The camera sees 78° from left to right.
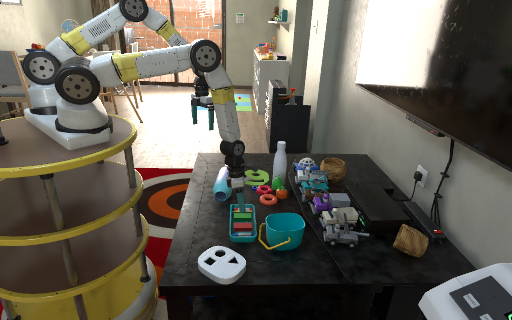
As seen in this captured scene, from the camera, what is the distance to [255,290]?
110.2 centimetres

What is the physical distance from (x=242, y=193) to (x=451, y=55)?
3.082 feet

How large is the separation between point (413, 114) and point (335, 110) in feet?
4.70

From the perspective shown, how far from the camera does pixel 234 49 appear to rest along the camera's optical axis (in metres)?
6.06

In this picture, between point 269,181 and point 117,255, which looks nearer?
point 117,255

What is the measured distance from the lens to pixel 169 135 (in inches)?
146.71

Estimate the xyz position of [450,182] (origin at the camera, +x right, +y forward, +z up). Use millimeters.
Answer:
(807, 1301, -93)

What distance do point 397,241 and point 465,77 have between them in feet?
2.06

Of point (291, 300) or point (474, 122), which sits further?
point (291, 300)

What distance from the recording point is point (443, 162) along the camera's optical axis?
1346 mm

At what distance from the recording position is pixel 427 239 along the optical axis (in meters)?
1.17

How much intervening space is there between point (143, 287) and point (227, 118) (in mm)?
847

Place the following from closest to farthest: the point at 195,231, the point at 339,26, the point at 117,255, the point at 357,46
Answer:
the point at 117,255
the point at 195,231
the point at 357,46
the point at 339,26

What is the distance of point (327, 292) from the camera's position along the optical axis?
3.692 feet

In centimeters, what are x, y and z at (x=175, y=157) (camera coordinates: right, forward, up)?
(-80.9, 315.1, 2.5)

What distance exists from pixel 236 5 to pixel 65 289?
18.813 ft

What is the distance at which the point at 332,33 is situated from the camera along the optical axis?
2.70 metres

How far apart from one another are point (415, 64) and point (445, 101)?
0.29 m

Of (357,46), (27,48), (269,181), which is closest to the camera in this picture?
(269,181)

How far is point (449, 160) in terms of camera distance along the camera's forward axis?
128.5cm

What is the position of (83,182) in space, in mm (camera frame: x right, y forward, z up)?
(-684, 1243, -89)

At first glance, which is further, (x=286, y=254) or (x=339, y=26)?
(x=339, y=26)

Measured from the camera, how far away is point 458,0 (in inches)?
44.49
